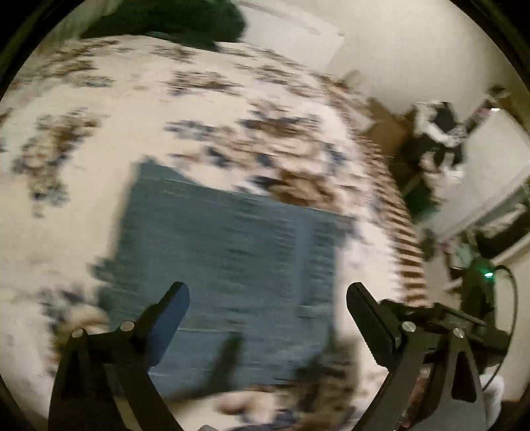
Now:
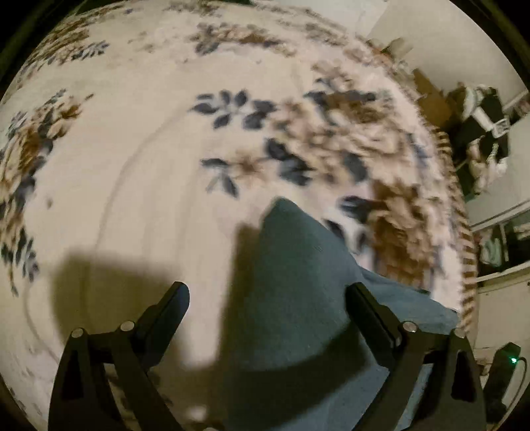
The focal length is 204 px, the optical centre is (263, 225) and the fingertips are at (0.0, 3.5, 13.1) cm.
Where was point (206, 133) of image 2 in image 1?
[171, 141]
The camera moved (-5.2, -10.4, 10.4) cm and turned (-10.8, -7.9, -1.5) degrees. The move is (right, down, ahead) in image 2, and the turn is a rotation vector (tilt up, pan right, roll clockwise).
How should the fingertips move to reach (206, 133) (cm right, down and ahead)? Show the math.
Match in image 1: (171, 141)
Lens distortion: too large to triangulate
Estimated depth ≈ 15.6 cm
Right of the camera ≈ -4.8 cm
Down from the camera ≈ -7.8 cm
From the fingertips = (right, down, depth) − fingertips = (-4.8, -7.8, 15.6) − (0.0, 3.5, 13.1) = (-4.8, -11.3, 2.5) cm
Between the fingers? no
